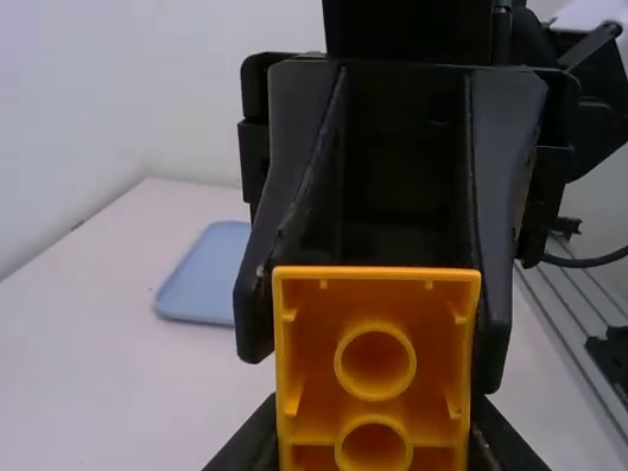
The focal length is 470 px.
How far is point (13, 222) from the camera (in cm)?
57.2
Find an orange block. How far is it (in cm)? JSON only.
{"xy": [373, 343], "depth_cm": 8.1}
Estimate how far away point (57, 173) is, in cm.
64.3
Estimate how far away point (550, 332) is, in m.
0.61
